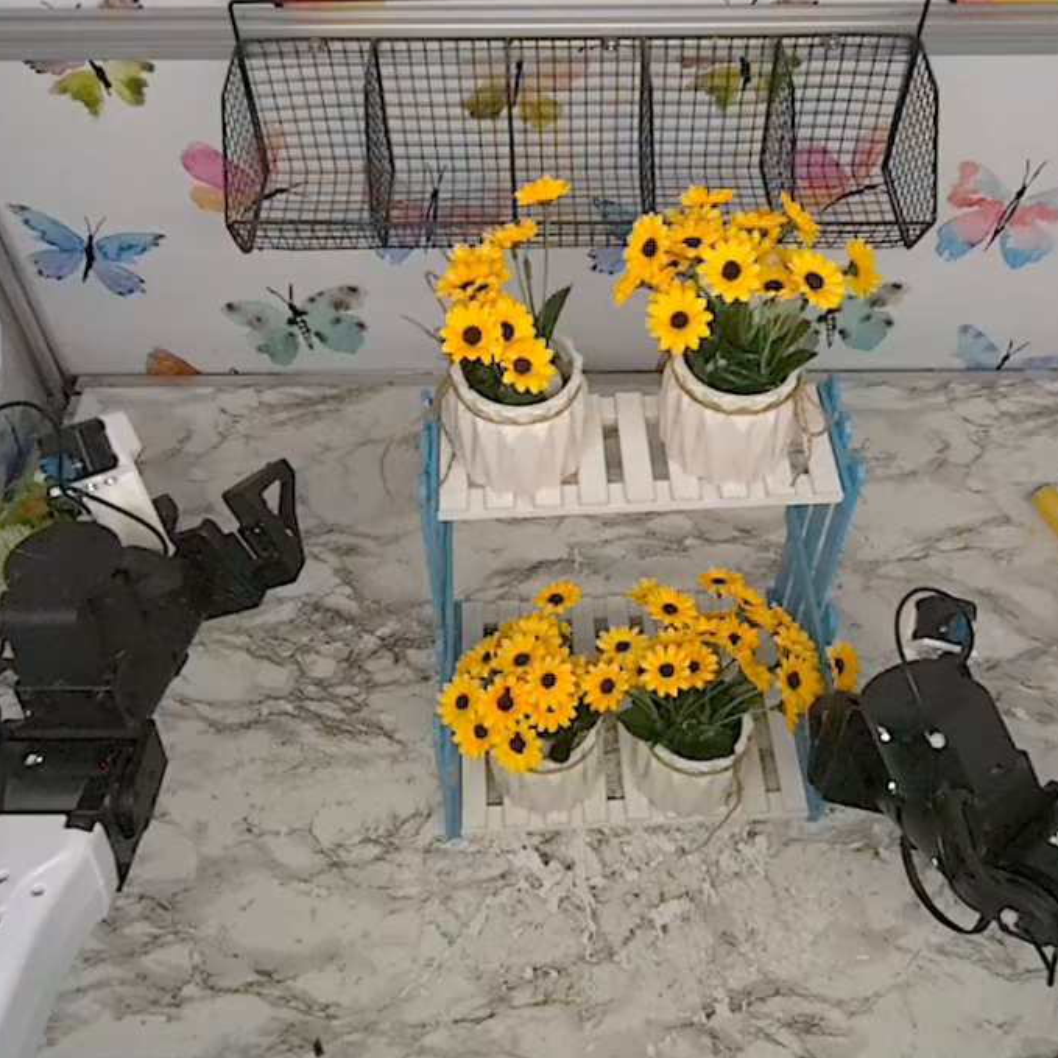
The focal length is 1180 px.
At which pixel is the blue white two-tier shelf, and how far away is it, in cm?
(627, 639), 82.6 cm
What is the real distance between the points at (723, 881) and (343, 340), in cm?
66.7
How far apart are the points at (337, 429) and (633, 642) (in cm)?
49.3
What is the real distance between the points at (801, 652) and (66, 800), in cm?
48.8
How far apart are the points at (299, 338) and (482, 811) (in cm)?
56.1
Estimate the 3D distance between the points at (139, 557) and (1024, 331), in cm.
96.0
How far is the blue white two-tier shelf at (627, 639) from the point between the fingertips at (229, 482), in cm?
29.3
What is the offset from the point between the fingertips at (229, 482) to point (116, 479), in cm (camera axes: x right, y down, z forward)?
-3.7, -0.1, -10.6
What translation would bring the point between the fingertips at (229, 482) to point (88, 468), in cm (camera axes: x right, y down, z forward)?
-4.4, -0.7, -12.7
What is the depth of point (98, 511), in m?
0.656
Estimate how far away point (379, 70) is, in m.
0.960
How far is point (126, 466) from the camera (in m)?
0.681
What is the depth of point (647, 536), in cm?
110.8
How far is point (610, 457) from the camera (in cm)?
80.2
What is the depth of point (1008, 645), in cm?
103.5
